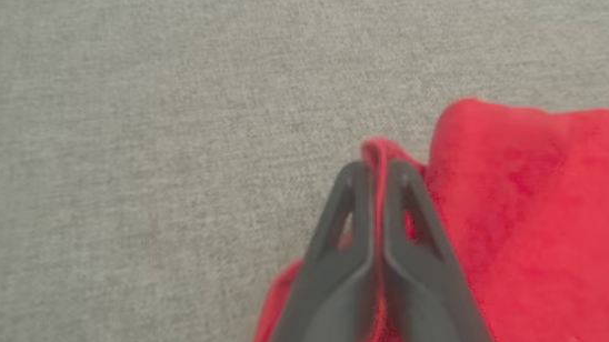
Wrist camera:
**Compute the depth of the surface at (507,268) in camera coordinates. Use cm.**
Approx. 12 centimeters.

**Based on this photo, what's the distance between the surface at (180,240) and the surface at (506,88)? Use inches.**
Approx. 4 inches.

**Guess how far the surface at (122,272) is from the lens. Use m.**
Approx. 0.12 meters.

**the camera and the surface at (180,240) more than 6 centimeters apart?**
Yes.

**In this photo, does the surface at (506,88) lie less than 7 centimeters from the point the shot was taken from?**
No.

